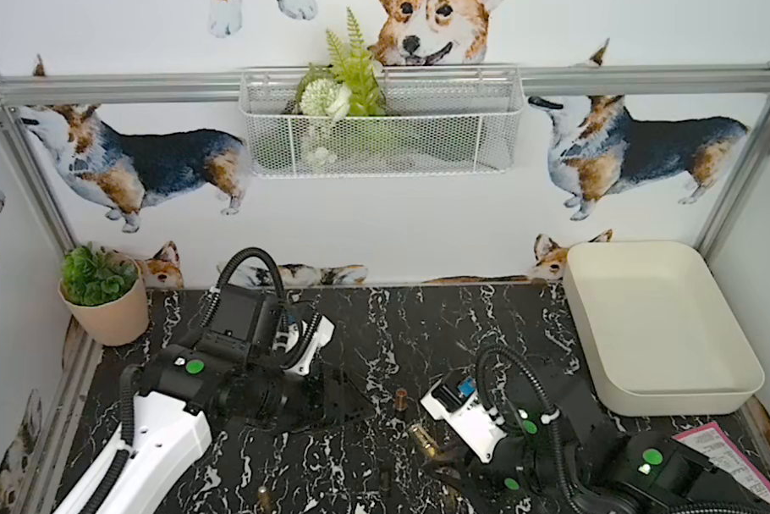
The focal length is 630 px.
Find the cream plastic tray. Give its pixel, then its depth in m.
(670, 362), 0.769 m
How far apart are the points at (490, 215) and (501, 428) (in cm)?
61.8
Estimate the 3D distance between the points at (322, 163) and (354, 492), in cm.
49.2
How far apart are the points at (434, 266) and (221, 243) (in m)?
0.415
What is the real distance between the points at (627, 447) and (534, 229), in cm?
67.1
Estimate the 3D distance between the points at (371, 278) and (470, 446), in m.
0.679
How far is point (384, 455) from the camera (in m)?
1.000
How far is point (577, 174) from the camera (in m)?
1.101
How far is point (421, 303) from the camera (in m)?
1.220
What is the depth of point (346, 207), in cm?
113.7
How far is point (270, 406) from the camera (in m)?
0.644
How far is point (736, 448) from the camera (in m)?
1.012
